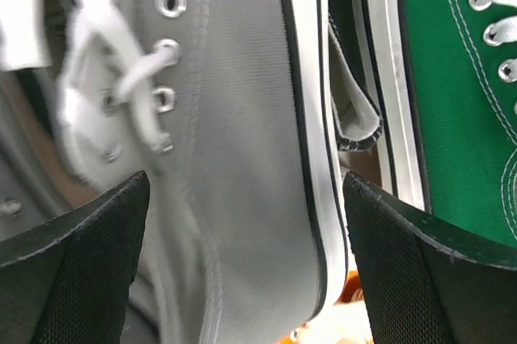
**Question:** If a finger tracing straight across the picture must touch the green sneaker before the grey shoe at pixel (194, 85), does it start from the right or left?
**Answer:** right

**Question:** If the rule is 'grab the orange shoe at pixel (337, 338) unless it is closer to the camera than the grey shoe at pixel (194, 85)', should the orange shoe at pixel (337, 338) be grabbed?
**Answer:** yes

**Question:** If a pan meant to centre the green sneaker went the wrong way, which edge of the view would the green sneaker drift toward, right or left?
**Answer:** right

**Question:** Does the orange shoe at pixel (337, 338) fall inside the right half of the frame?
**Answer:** yes

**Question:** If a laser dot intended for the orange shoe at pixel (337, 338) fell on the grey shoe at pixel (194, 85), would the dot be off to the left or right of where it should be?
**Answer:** left

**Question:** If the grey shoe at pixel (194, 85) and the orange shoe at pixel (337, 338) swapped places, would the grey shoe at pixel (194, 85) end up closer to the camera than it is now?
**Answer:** no

